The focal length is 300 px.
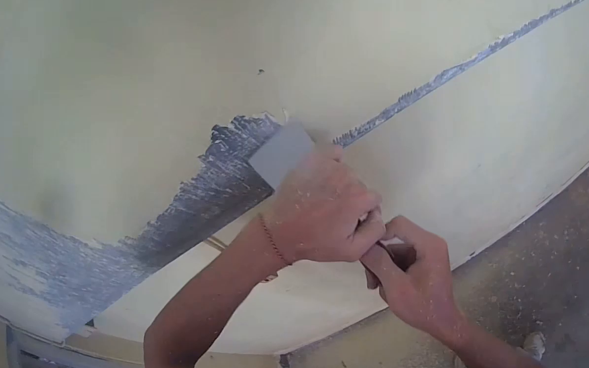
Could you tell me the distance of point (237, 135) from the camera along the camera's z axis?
0.923 feet

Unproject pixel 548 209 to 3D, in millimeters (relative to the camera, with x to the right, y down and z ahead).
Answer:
(1176, 156, 1059)

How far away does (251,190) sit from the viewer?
343 millimetres

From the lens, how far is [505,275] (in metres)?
1.10

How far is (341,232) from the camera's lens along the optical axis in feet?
0.80

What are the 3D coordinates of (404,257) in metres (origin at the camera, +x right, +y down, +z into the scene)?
(0.103, 0.073, 0.274)

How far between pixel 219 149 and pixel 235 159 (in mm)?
21

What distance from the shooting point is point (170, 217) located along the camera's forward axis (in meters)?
0.34

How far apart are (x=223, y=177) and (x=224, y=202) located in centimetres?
4.1

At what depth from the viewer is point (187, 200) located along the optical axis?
328 mm

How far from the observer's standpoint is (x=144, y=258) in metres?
0.40

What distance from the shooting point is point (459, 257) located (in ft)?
3.61

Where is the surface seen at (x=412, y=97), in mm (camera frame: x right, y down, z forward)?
(124, -92, 295)

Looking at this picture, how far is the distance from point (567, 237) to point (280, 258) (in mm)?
1445

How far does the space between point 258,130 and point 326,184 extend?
0.09 meters

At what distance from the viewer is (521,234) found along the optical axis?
1.12m
